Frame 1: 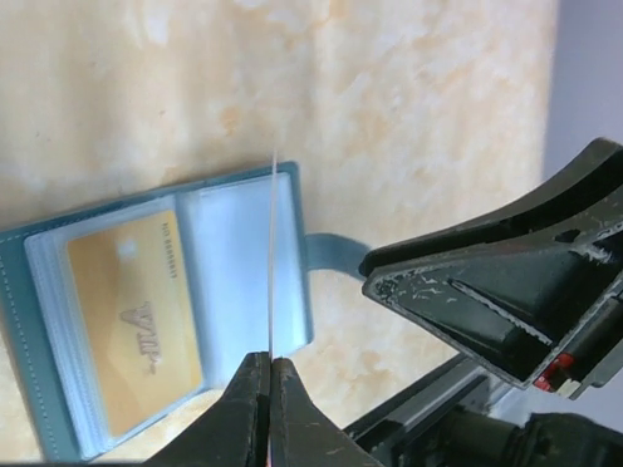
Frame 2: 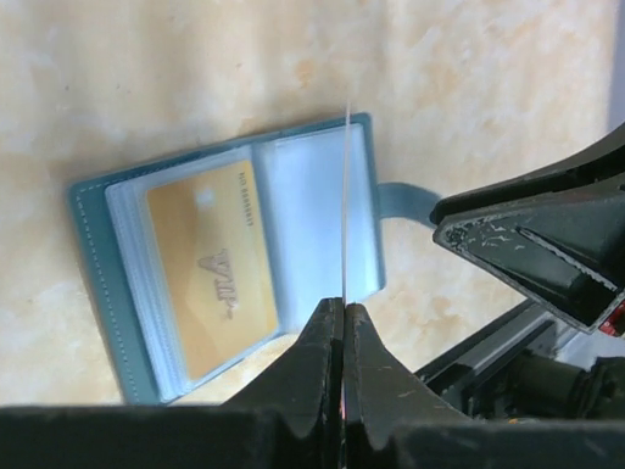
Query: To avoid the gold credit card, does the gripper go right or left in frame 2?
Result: Right.
